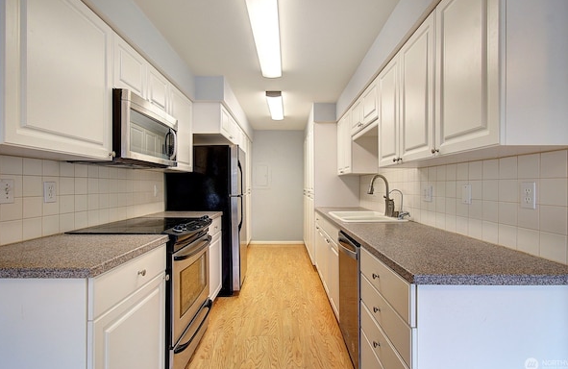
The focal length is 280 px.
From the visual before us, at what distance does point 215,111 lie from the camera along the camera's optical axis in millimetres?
3023

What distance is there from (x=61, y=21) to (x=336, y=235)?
2090mm

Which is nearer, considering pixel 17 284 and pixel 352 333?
pixel 17 284

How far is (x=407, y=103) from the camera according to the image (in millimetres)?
1697

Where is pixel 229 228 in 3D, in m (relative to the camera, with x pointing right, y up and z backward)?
(-0.58, -0.47, -3.00)

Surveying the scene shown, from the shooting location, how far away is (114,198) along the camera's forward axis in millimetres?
2158

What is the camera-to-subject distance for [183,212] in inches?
112

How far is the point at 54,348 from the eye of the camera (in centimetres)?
104

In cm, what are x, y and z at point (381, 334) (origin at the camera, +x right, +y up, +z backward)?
(43, -67, -125)

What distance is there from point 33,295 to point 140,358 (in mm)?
594

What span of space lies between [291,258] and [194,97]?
2800 millimetres

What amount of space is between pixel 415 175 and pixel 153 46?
2209 mm

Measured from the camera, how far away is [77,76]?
135cm

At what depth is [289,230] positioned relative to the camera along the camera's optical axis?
5.64m

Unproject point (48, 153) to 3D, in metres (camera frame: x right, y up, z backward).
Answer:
(-1.09, 0.14, -1.31)

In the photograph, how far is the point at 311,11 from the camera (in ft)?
6.03

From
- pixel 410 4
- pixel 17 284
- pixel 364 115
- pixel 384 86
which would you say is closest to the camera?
pixel 17 284

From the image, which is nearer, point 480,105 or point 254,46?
point 480,105

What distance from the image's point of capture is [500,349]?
37.4 inches

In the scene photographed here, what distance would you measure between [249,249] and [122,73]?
154 inches

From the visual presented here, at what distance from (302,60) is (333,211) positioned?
158cm

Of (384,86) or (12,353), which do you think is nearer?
(12,353)

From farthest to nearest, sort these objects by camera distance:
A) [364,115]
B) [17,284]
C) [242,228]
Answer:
[242,228] > [364,115] > [17,284]
